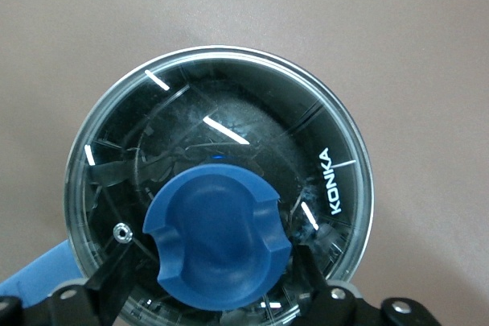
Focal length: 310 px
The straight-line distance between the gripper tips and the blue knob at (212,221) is 39 millimeters.
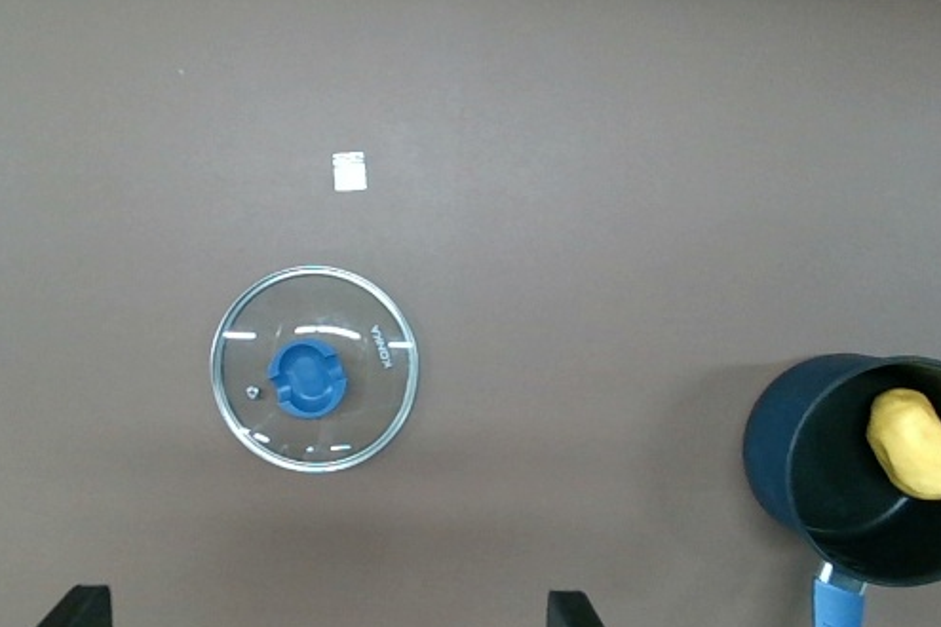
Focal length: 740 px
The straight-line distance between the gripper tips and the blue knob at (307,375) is 404 millimeters.
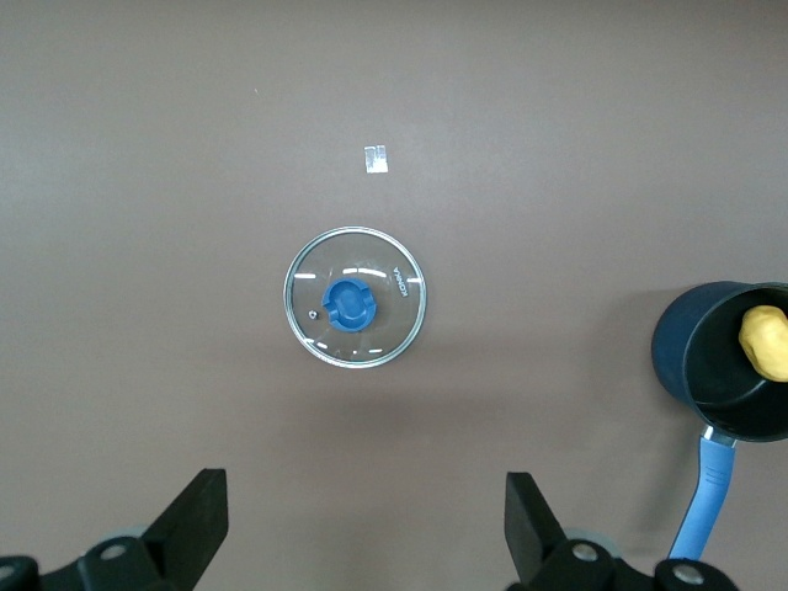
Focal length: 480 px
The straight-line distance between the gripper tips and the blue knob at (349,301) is 375 millimeters.
